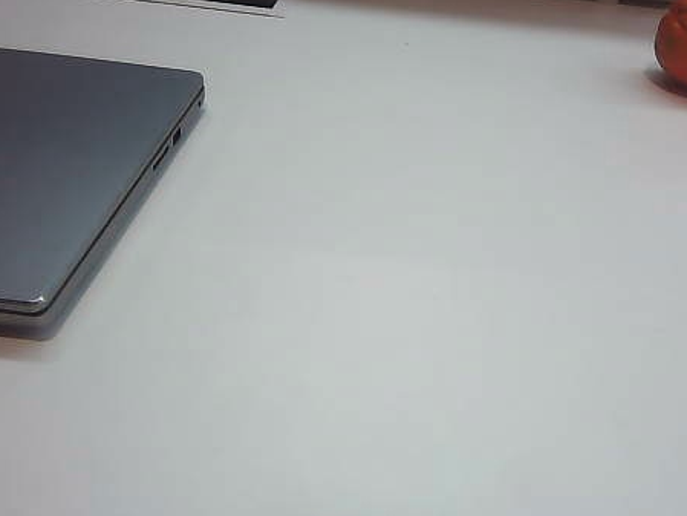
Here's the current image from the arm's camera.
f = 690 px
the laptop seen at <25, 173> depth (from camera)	34.2 centimetres.
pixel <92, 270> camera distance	31.7 centimetres.
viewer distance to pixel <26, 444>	24.3 centimetres.
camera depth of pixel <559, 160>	43.2 centimetres.
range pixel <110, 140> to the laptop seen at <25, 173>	4.8 centimetres.
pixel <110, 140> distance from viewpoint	37.4 centimetres.
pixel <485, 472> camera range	24.1 centimetres.
